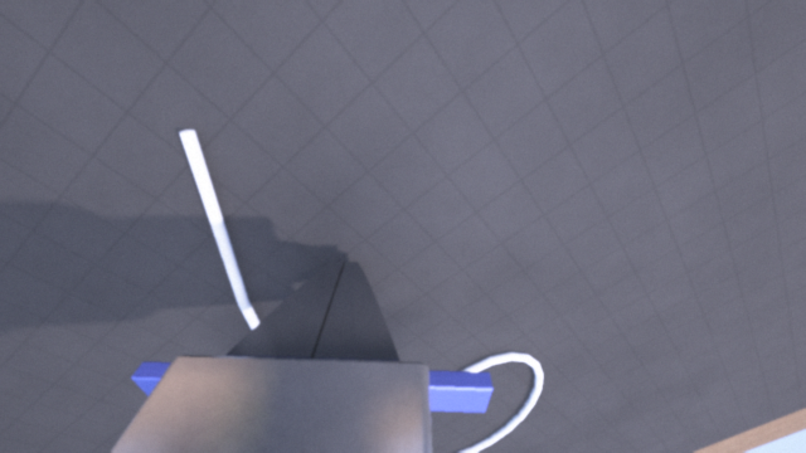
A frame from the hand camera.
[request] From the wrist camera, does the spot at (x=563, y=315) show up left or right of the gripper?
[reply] That's right.
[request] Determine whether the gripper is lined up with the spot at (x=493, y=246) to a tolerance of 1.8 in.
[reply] No.
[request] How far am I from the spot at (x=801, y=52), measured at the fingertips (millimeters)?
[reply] 206 mm.
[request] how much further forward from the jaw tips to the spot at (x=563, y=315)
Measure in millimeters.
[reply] Estimated 17 mm.
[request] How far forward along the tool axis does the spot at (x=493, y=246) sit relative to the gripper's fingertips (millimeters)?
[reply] Around 14 mm to go.
